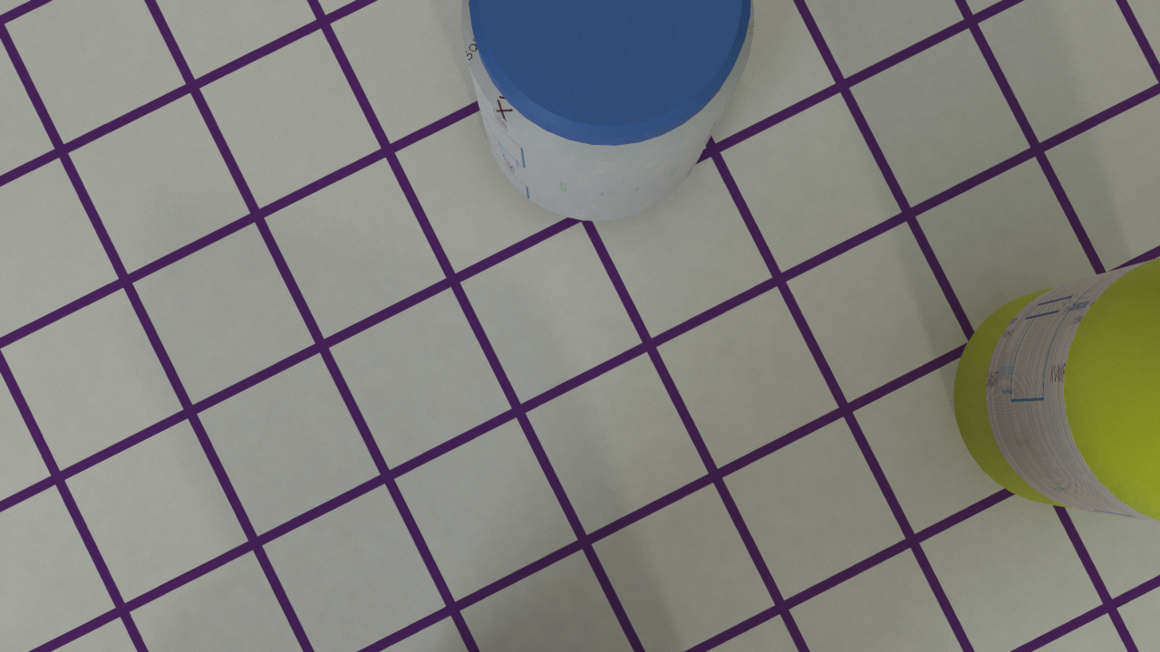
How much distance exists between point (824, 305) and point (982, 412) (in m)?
0.06

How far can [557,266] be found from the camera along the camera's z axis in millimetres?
526

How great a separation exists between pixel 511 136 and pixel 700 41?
2.20 inches

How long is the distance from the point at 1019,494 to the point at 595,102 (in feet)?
0.66

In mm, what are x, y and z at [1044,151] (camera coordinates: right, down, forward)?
(130, -49, 529)

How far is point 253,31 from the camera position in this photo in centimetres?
52.9

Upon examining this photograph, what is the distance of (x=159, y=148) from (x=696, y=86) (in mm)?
200

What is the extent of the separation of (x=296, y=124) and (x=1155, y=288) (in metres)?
0.25

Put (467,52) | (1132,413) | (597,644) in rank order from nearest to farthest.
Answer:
(1132,413), (467,52), (597,644)

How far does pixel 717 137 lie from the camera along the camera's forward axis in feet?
1.73

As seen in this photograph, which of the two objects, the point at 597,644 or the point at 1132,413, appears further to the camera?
the point at 597,644

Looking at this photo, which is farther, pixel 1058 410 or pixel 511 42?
pixel 1058 410

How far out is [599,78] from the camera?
1.260 feet

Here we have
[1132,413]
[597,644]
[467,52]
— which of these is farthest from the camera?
[597,644]

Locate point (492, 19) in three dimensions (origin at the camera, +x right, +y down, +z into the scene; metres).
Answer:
(-0.018, -0.062, 0.384)

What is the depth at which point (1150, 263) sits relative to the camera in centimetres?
40.5

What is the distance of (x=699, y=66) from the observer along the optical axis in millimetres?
384

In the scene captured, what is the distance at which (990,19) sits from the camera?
0.53 metres

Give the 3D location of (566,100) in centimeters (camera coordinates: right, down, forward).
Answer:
(-0.3, -4.6, 38.4)

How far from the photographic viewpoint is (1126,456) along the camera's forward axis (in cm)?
38.3

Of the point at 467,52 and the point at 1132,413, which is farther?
the point at 467,52

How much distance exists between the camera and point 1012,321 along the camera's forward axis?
48.4 centimetres

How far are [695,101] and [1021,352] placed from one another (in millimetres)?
120
